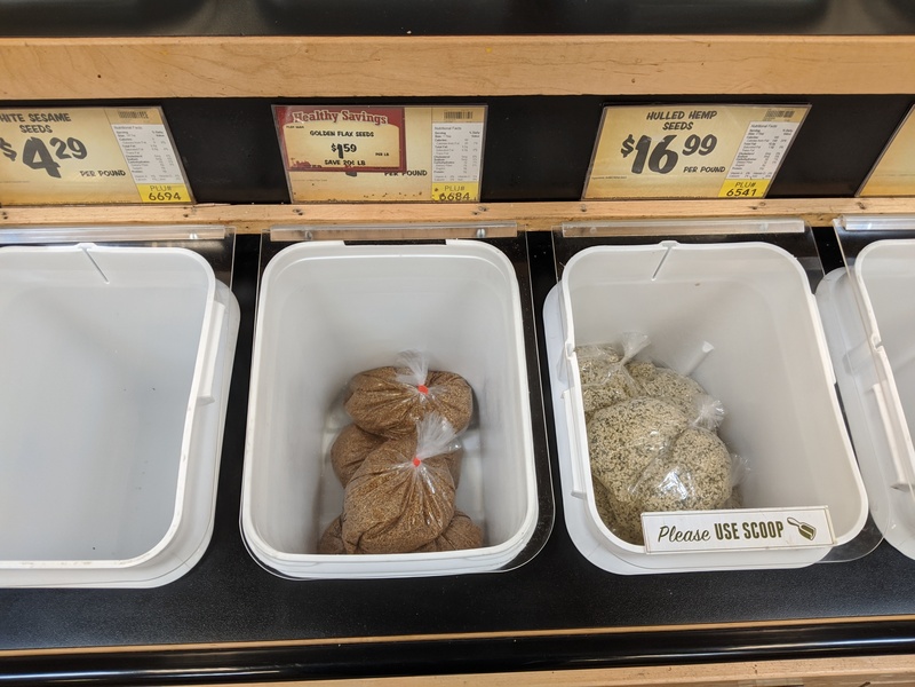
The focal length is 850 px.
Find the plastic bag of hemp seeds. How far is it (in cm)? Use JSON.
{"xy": [630, 453], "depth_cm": 78.8}
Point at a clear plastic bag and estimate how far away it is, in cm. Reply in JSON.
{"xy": [659, 451], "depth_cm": 78.9}
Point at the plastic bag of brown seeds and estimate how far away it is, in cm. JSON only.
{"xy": [402, 492], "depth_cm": 81.1}
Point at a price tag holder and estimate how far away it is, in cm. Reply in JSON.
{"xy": [691, 150], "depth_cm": 78.6}
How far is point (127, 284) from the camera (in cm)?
84.4
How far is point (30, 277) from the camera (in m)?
0.82
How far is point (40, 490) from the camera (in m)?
0.82
